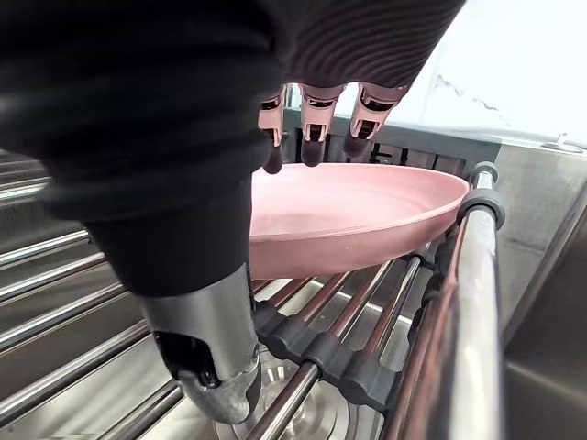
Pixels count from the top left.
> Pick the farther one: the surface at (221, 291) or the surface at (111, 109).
The surface at (221, 291).
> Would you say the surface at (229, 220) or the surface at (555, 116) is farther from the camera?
The surface at (555, 116).
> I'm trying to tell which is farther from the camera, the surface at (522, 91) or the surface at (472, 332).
The surface at (522, 91).
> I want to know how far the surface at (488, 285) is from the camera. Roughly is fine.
3 inches.
